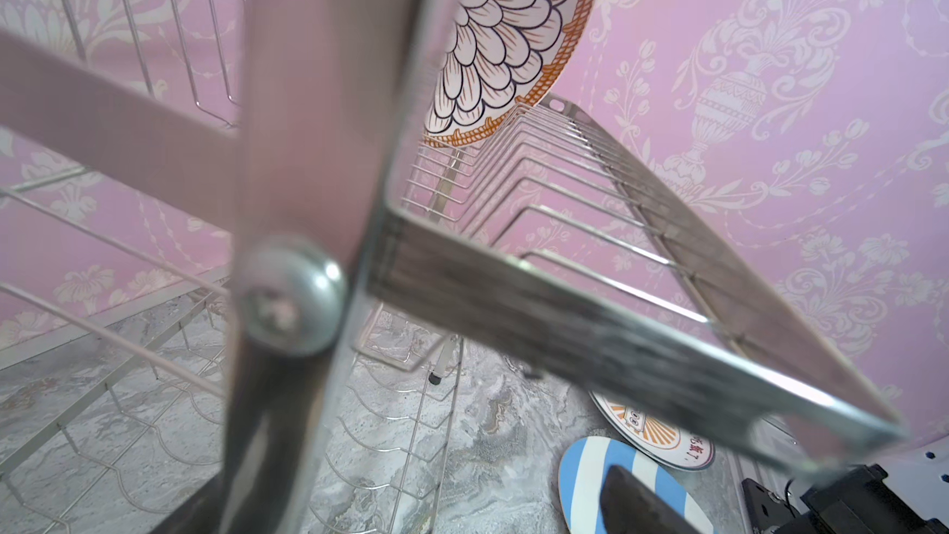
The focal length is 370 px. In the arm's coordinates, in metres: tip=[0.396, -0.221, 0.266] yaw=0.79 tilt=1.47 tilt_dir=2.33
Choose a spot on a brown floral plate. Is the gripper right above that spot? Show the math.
Brown floral plate: at (504, 40)
Where the gripper would land: below the picture
Error right in the picture ≈ 0.027 m
Error up in the picture ≈ 0.235 m
Picture right, in the arm's axes = (cos(yaw), sin(yaw)) = (cos(0.79), sin(0.79)) = (0.704, 0.710)
Picture up, in the arm's axes = (-sin(yaw), cos(yaw)) = (-0.710, 0.704)
Move = error right × picture right + error up × picture up = 0.027 × (0.704, 0.710) + 0.235 × (-0.710, 0.704) = (-0.148, 0.185) m
Target = tip + move = (0.396, -0.221) + (-0.148, 0.185) = (0.248, -0.036) m
Distance to move = √((-0.148)² + 0.185²) = 0.237 m
Lined up (within 0.02 m)? 0.237 ≥ 0.02, so no
